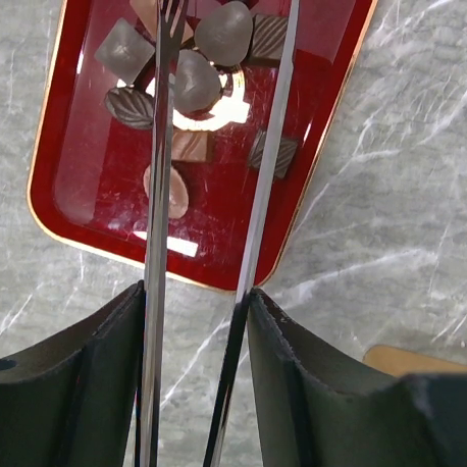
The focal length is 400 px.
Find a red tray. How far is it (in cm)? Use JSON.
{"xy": [88, 201], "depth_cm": 27.1}
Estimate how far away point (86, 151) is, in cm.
26.2
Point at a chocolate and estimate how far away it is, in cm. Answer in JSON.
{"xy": [124, 51], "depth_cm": 22.7}
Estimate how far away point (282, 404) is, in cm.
7.3
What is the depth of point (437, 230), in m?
0.26
